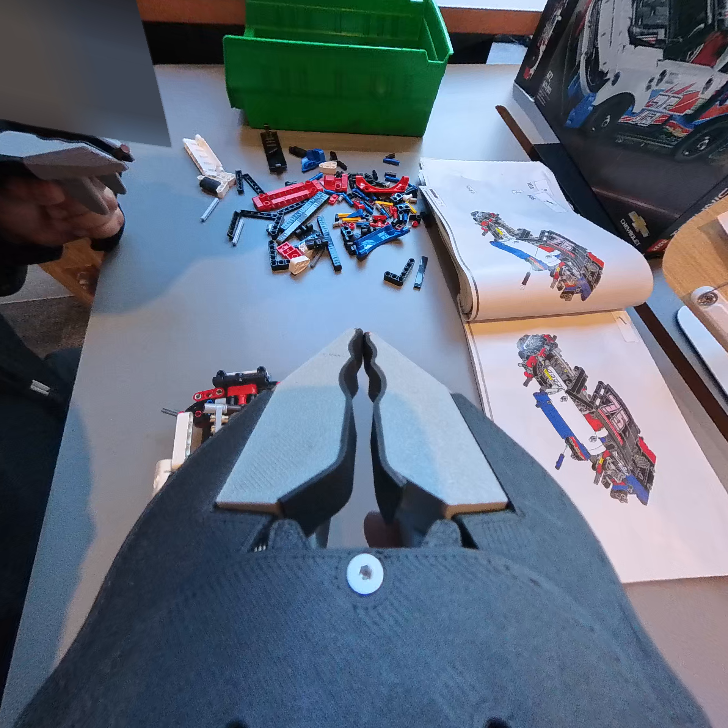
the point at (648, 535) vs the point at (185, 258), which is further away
point at (185, 258)
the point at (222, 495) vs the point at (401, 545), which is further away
point at (401, 545)
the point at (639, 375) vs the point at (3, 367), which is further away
point at (639, 375)
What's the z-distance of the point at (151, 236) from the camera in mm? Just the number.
351
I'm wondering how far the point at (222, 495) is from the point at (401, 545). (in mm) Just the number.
207
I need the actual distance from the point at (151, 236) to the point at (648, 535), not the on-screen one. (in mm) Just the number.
560
